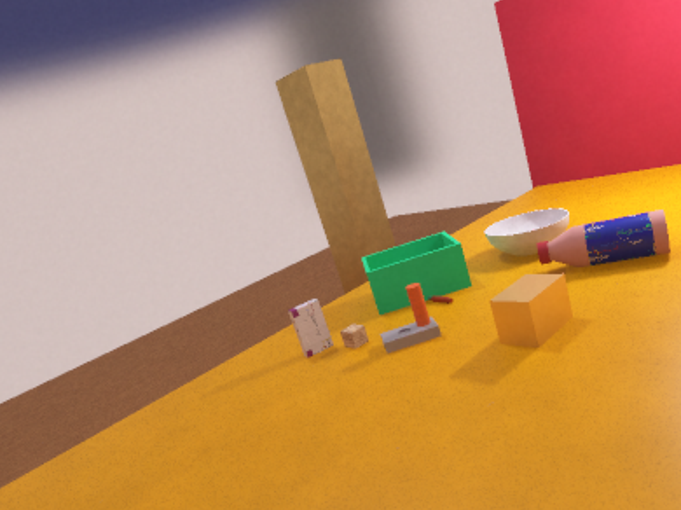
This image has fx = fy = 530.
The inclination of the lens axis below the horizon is 11°.
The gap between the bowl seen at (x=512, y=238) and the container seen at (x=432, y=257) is 2 in.
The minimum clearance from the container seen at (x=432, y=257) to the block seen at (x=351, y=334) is 3 in.
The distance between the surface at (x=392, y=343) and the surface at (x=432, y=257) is 7 in.
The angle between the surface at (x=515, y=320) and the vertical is 0°.
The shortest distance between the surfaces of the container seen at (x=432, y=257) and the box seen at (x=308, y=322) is 4 in.
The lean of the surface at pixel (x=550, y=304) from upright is 0°.
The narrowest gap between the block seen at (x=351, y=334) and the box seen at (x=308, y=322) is 1 in.
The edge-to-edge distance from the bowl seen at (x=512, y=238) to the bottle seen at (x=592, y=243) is 2 in.
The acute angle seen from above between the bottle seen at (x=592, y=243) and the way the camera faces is 61°.
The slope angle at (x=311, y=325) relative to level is 90°.
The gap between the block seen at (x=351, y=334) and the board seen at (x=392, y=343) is 1 in.
